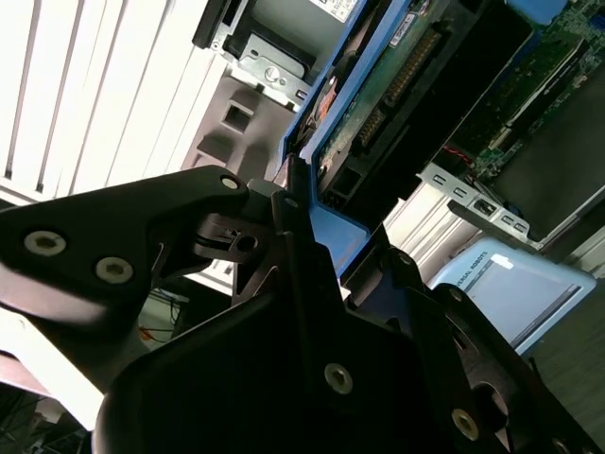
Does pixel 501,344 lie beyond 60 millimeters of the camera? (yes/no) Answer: Yes.
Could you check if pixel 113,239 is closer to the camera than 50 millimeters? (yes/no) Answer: No.
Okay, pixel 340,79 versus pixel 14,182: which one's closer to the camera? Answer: Pixel 340,79.
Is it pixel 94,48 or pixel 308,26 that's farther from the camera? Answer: Pixel 94,48.
